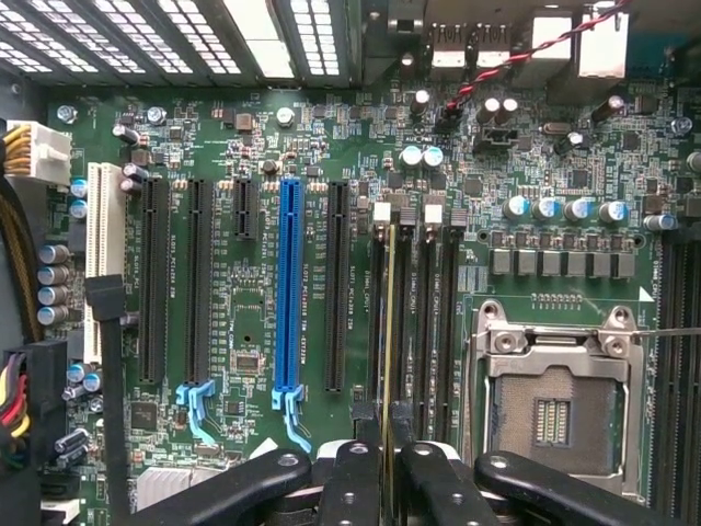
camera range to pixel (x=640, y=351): 18.4 centimetres.
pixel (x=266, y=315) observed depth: 19.3 centimetres.
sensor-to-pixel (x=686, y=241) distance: 17.3 centimetres.
